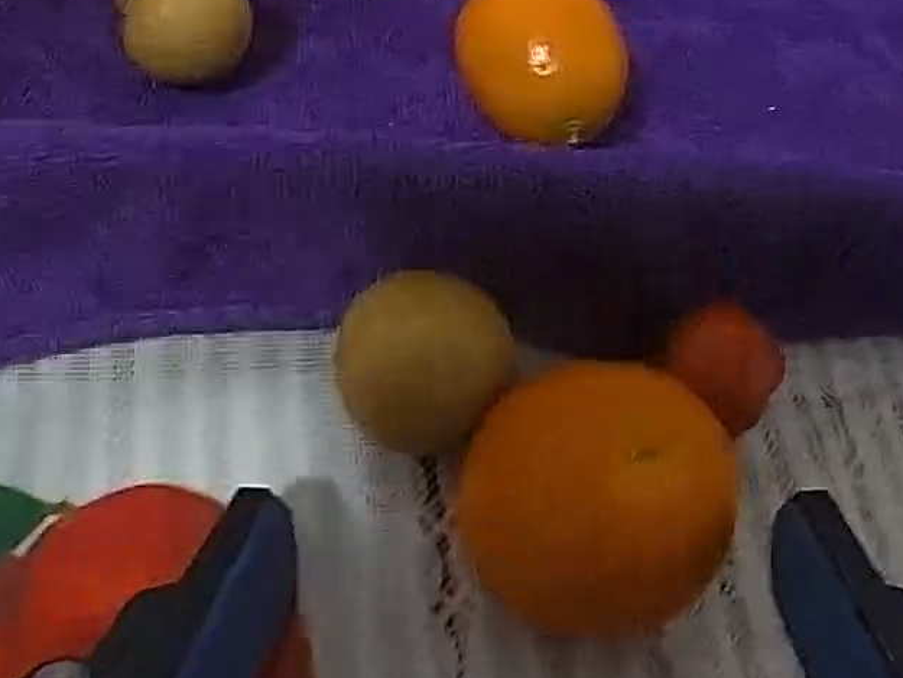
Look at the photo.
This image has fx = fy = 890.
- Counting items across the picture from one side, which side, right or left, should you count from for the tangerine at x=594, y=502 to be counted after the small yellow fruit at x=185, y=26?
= left
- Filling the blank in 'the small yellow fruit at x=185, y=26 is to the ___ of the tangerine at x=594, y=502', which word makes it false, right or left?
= right
